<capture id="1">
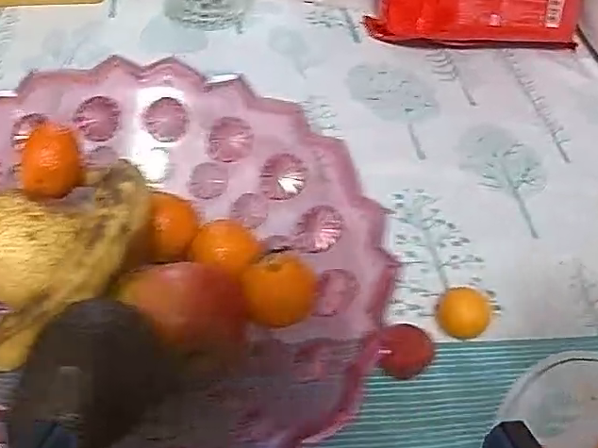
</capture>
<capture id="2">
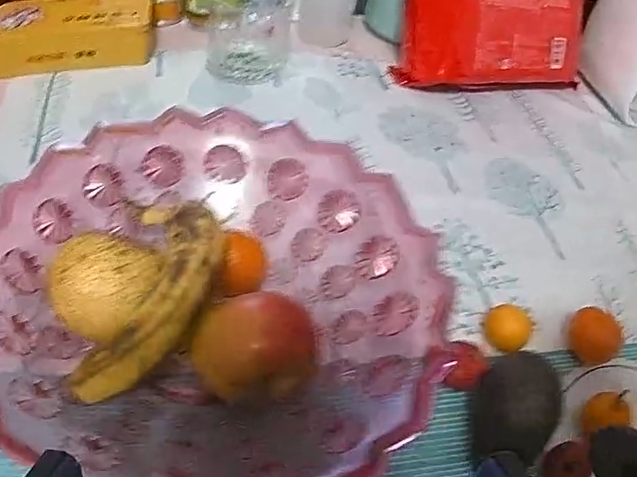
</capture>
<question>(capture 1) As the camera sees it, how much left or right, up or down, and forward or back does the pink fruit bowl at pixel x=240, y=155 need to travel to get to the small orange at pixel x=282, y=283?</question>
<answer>2.5 centimetres to the right, 8.0 centimetres down and 7.0 centimetres back</answer>
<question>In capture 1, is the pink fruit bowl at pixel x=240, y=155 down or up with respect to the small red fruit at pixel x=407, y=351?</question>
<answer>Up</answer>
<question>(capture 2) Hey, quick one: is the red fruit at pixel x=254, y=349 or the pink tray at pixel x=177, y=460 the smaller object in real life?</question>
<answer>The red fruit</answer>
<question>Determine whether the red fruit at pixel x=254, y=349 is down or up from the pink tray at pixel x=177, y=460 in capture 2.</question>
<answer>Up</answer>
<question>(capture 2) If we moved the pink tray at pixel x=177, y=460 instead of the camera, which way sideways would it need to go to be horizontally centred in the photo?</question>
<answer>Right</answer>
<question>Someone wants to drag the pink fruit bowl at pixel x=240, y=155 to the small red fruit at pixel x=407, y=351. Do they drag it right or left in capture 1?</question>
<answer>Right</answer>
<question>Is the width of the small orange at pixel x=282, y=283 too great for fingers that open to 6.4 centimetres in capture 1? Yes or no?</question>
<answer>No</answer>
